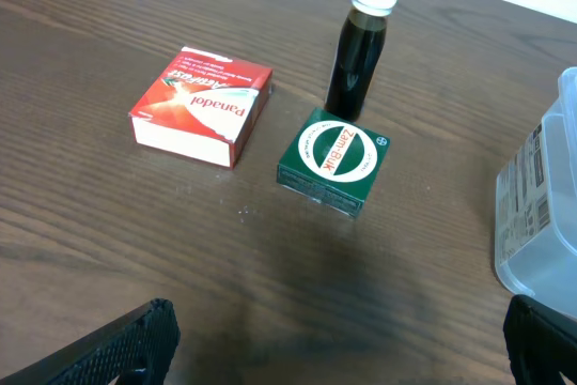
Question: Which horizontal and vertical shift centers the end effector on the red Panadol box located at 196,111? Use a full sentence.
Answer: The lateral and vertical move bringing the gripper in line with the red Panadol box located at 196,111 is 9.2 cm left and 1.9 cm up.

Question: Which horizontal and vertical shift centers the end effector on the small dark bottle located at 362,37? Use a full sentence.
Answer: The lateral and vertical move bringing the gripper in line with the small dark bottle located at 362,37 is 2.1 cm right and 6.3 cm up.

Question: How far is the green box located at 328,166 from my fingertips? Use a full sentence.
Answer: The distance separating the green box located at 328,166 from the fingertips is 14.8 cm.

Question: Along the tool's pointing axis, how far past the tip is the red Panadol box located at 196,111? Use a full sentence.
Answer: The forward offset of the red Panadol box located at 196,111 from the gripper's fingertips along the gripper's pointing direction is 16.3 cm.

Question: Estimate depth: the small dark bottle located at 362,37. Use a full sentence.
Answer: The small dark bottle located at 362,37 has a depth from the camera of 23.7 cm.

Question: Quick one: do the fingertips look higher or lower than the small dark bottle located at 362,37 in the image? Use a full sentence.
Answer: In the image, the fingertips appear lower than the small dark bottle located at 362,37.

